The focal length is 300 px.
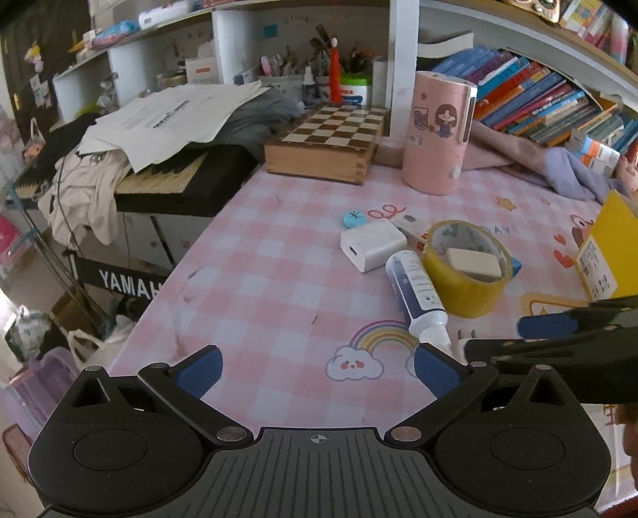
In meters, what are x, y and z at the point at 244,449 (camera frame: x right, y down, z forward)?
(-0.016, 0.037, 0.055)

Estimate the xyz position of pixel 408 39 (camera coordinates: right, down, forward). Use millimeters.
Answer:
(155, -417, 388)

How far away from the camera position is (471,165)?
1.448 feet

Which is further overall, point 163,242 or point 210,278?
point 163,242

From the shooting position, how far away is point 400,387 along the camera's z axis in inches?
8.09

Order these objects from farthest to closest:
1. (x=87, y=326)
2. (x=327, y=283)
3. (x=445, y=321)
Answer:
(x=87, y=326)
(x=327, y=283)
(x=445, y=321)

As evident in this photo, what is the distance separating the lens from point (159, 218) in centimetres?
98.3

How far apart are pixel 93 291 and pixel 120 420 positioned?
1.215 metres

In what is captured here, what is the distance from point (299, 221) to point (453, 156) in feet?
0.718

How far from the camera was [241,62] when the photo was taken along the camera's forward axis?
24.24 inches

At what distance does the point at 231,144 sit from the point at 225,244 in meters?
0.214

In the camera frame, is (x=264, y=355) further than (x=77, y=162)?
No

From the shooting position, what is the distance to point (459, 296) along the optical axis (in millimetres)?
235

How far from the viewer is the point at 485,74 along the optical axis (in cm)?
44.7

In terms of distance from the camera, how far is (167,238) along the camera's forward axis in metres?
1.054

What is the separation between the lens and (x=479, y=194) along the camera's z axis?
395 mm

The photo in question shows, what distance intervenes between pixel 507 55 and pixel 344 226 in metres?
0.545

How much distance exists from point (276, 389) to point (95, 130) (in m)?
0.631

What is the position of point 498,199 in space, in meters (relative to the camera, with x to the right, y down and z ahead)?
(0.272, -0.116, 0.388)

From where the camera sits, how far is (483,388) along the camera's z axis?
2.95 inches

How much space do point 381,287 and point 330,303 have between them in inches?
2.00

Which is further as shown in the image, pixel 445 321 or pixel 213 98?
pixel 213 98

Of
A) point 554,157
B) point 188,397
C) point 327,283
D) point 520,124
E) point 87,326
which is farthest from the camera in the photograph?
point 87,326
